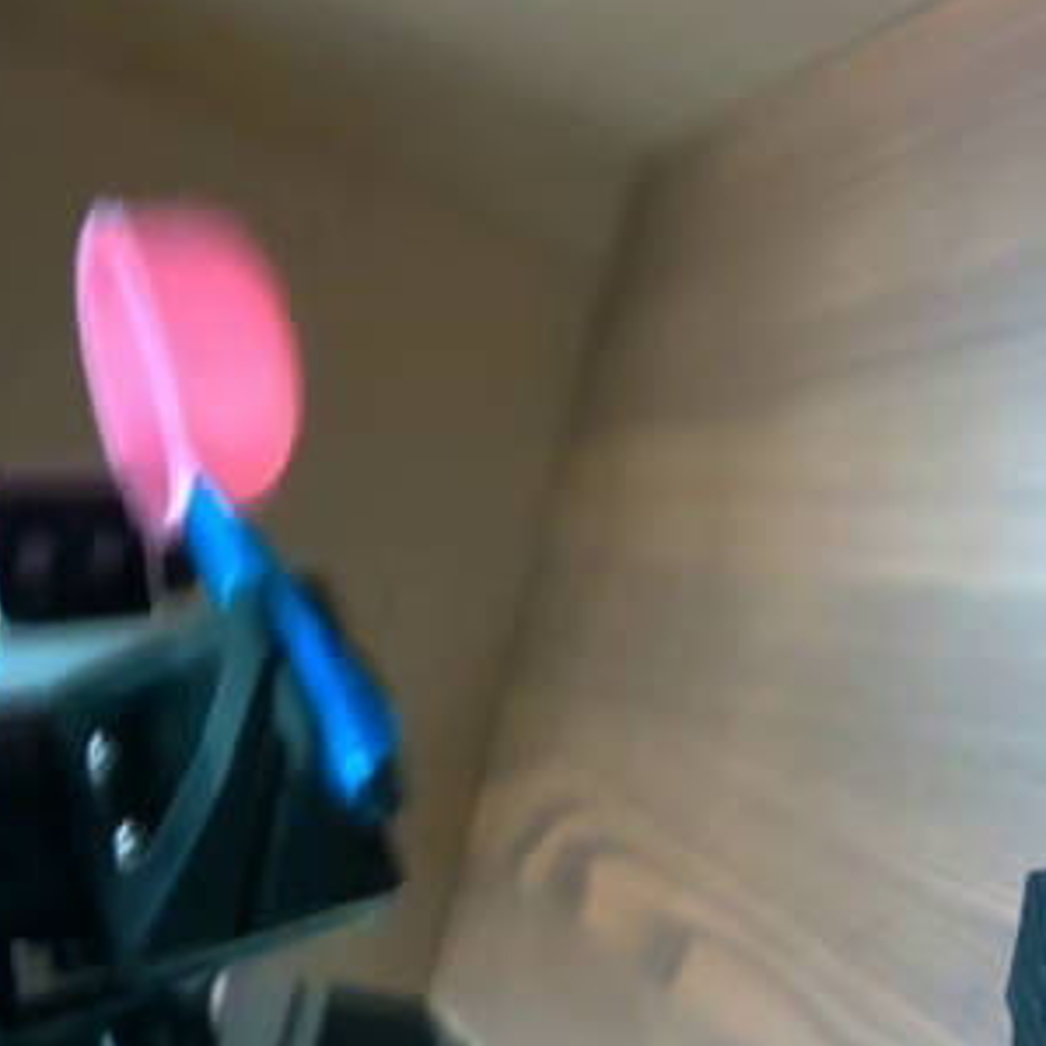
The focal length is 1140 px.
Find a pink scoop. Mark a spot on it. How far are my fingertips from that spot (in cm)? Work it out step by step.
Where the fingertips would meet: at (500, 918), depth ≈ 9.5 cm
Pink scoop: at (183, 313), depth ≈ 23.0 cm
Forward = object depth − fingertip depth = 23.0 − 9.5 = 13.5 cm
Right of the fingertips ≈ -6.4 cm
Down from the fingertips ≈ -7.3 cm
Distance = √(forward² + right² + down²) = √(13.5² + (-6.4)² + (-7.3)²) = 16.6 cm
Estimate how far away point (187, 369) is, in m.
0.228
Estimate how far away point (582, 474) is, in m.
0.992
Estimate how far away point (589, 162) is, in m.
1.039
